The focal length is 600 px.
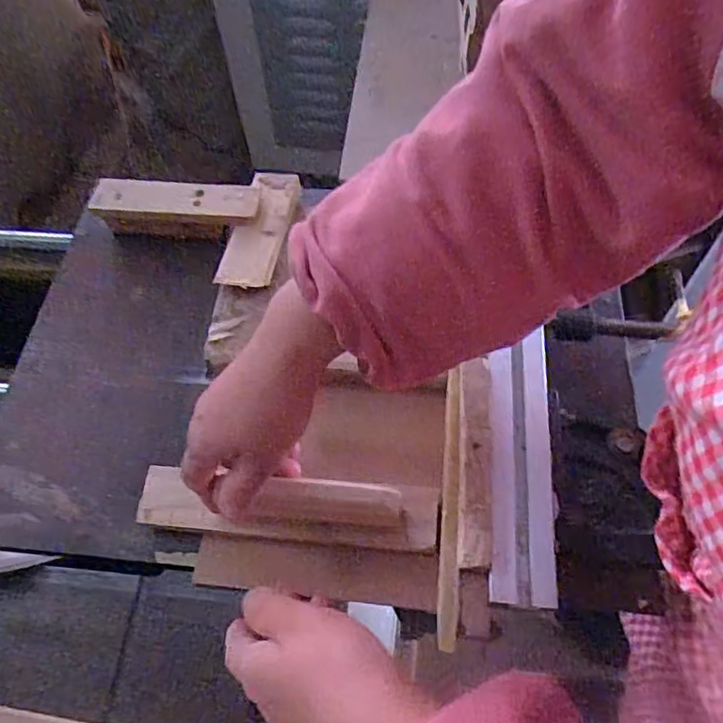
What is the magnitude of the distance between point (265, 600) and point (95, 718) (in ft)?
0.519

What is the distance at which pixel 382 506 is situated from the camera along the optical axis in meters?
0.404

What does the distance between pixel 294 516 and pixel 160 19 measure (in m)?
1.137

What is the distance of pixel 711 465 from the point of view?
0.201 metres

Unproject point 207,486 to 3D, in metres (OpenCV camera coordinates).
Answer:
(-0.096, 0.077, 0.370)

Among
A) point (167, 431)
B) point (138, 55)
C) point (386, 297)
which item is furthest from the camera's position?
point (138, 55)

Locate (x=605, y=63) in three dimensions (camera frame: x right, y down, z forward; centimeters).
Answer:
(9.6, -11.7, 23.4)

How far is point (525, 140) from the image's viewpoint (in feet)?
0.855

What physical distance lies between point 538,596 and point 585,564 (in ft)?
0.195

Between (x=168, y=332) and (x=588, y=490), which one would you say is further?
(x=168, y=332)

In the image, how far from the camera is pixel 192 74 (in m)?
1.269

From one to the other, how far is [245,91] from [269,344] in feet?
3.708

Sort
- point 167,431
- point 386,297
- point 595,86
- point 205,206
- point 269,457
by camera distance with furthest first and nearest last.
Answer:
1. point 205,206
2. point 167,431
3. point 269,457
4. point 386,297
5. point 595,86

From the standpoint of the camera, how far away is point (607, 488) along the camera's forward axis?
1.350ft

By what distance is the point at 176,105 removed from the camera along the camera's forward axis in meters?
1.348

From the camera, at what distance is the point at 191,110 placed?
1.347m

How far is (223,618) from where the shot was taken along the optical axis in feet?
1.280

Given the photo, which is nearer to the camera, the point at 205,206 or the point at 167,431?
the point at 167,431

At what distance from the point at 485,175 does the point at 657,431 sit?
20.1 cm

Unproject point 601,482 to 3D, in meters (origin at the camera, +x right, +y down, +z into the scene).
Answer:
(0.166, 0.084, 0.414)

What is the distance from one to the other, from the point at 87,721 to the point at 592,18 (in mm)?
461

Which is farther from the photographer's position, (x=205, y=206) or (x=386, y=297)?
(x=205, y=206)

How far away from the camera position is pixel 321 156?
4.622 feet
